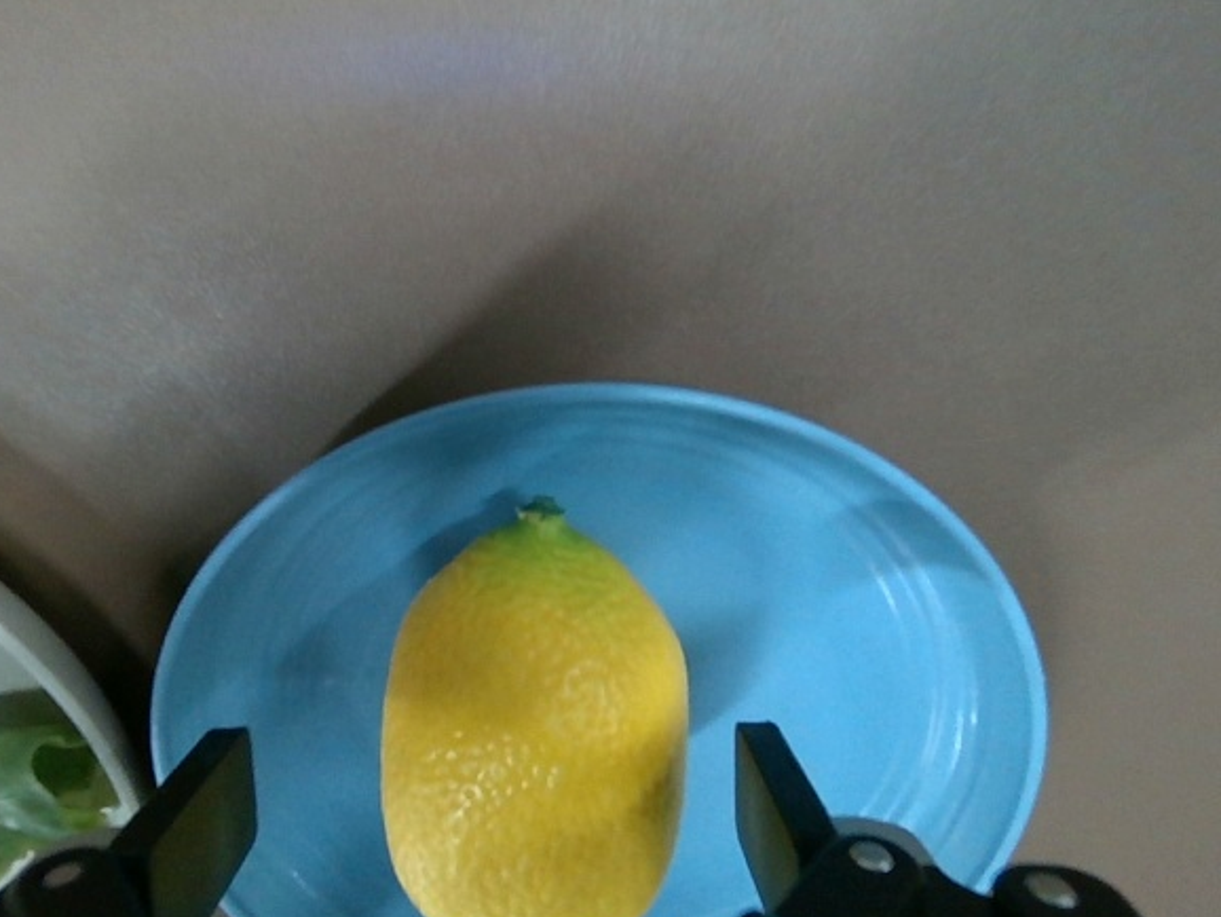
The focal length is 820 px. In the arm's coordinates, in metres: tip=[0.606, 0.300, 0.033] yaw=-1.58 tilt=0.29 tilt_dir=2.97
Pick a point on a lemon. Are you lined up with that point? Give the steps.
Lemon: at (533, 721)
Where the gripper would land: (496, 736)
Error right in the image ≈ 0.009 m
Error up in the image ≈ 0.019 m
Image right, in the arm's axes = (cos(yaw), sin(yaw)) = (cos(-1.58), sin(-1.58)) = (-0.009, -1.000)
Image up, in the arm's axes = (-sin(yaw), cos(yaw)) = (1.000, -0.009)
Move = error right * image right + error up * image up = 0.009 * (-0.009, -1.000) + 0.019 * (1.000, -0.009) = (0.019, -0.009) m
Target = tip + move = (0.606, 0.300) + (0.019, -0.009) = (0.625, 0.291) m
Length of the move = sqrt(0.019^2 + (-0.009)^2) = 0.021 m
Lined up (within 0.02 m)? 0.021 >= 0.02, so no
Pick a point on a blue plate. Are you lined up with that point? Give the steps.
Blue plate: at (837, 609)
Where the gripper would land: (496, 736)
Error right in the image ≈ 0.076 m
Error up in the image ≈ 0.008 m
Image right, in the arm's axes = (cos(yaw), sin(yaw)) = (cos(-1.58), sin(-1.58)) = (-0.009, -1.000)
Image up, in the arm's axes = (-sin(yaw), cos(yaw)) = (1.000, -0.009)
Move = error right * image right + error up * image up = 0.076 * (-0.009, -1.000) + 0.008 * (1.000, -0.009) = (0.007, -0.076) m
Target = tip + move = (0.606, 0.300) + (0.007, -0.076) = (0.613, 0.224) m
Length of the move = sqrt(0.007^2 + (-0.076)^2) = 0.076 m
Lined up (within 0.02 m)? 0.076 >= 0.02, so no
